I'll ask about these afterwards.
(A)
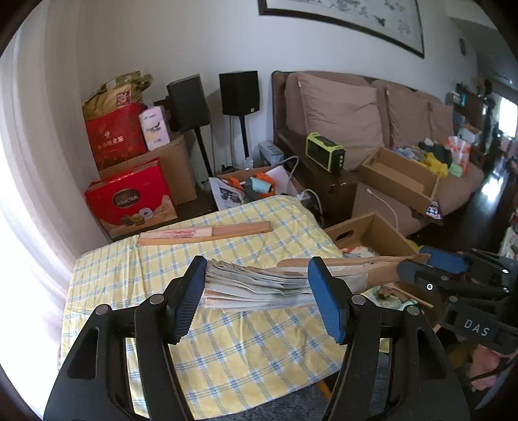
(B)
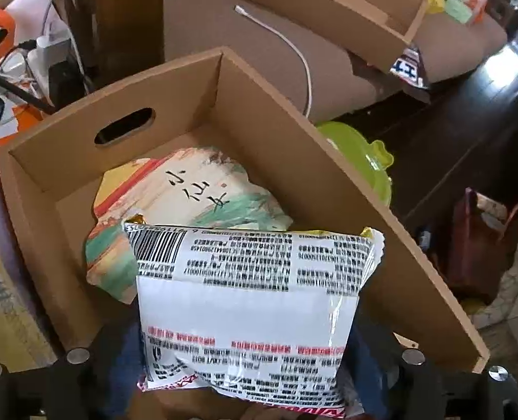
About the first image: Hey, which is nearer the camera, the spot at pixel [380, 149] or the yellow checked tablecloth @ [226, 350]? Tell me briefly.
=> Should be the yellow checked tablecloth @ [226, 350].
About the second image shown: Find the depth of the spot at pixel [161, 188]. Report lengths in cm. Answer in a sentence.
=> The depth is 31.9cm.
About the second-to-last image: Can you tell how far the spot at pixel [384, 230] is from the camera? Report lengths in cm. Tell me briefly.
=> Approximately 50.9cm.
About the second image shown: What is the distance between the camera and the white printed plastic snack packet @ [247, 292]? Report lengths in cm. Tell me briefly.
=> About 9.0cm.
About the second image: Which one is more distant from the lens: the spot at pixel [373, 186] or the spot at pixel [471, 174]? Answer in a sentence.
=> The spot at pixel [471, 174] is the more distant one.
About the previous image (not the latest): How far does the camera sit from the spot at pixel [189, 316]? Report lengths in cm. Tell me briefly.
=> Around 8.0cm.
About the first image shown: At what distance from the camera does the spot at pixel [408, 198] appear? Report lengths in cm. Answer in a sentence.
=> I'd estimate 66.9cm.
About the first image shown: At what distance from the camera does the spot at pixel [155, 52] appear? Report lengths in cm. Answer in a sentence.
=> The spot at pixel [155, 52] sits about 69.1cm away.
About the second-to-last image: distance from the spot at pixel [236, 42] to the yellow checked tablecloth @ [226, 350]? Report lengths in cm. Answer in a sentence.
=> It's about 124.7cm.
